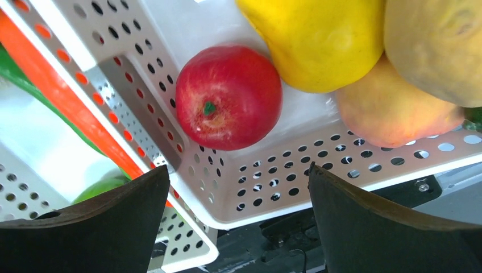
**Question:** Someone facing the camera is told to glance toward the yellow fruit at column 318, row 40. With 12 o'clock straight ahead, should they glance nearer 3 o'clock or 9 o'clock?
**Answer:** 9 o'clock.

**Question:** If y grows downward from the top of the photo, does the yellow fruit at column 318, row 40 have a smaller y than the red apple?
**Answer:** Yes.

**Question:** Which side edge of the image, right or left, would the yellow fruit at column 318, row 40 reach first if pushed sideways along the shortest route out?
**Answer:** Right.

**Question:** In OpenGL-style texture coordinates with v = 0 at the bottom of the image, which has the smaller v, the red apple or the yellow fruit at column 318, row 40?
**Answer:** The red apple.

